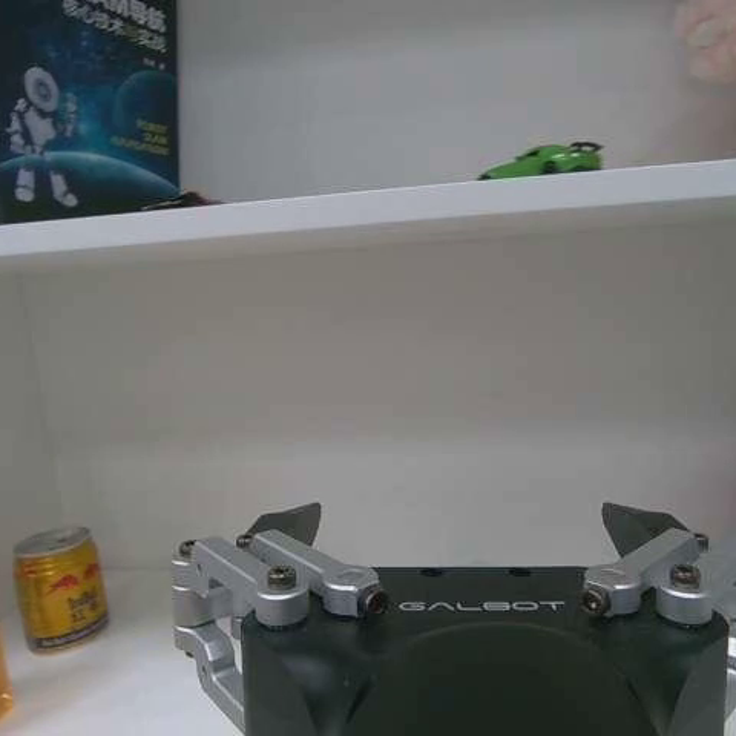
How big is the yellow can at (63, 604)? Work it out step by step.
True size ≈ 10.0 cm
Edges: (49, 532), (72, 646)
Apparent size = √((72 − 49)² + (646 − 532)²) = 116 px
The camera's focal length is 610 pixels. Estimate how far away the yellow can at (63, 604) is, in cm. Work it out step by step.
Distance = focal length × true size / apparent size = 610 × 10.0 / 116 = 52.6 cm
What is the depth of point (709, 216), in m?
0.435
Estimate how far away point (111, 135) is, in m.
0.498
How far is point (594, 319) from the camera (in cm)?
55.0
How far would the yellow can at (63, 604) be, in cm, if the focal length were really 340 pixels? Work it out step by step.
Distance = focal length × true size / apparent size = 340 × 10.0 / 116 = 29.3 cm
